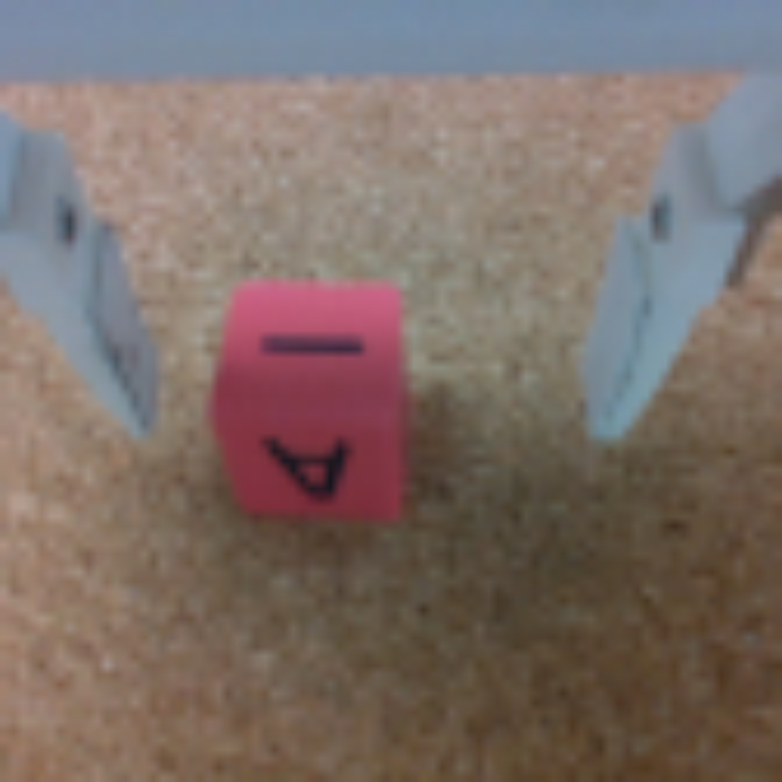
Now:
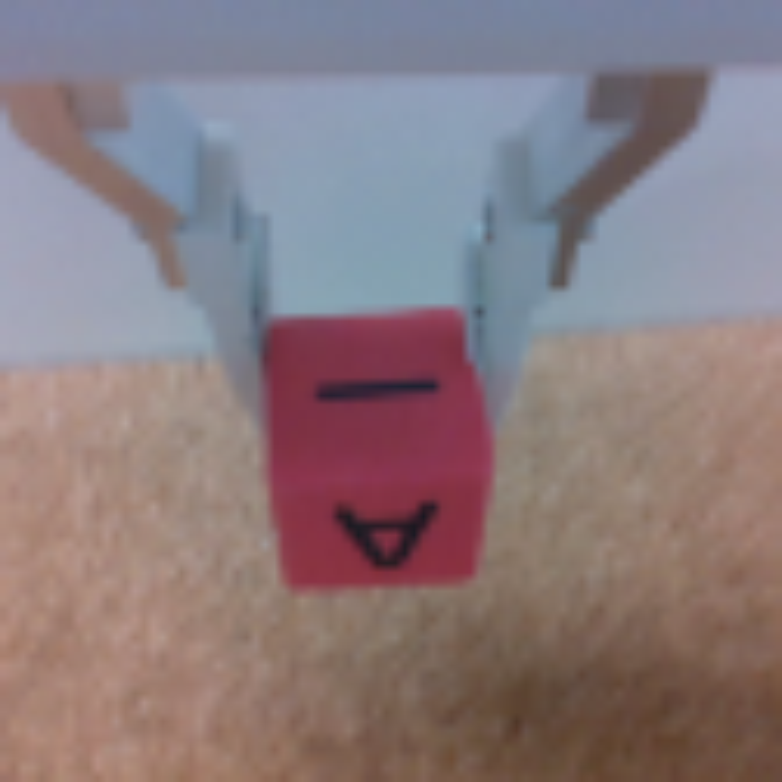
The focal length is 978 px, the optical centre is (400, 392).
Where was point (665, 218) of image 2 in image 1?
out of view
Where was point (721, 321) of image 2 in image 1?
out of view
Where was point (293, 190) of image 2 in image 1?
out of view
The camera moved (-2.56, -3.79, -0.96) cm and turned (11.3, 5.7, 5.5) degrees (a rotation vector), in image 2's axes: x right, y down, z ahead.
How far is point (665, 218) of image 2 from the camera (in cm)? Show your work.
Match in image 1: out of view, so can't triangulate
Depth ≈ 32.6 cm
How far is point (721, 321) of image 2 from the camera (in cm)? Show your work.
Match in image 1: out of view, so can't triangulate
Depth ≈ 34.6 cm
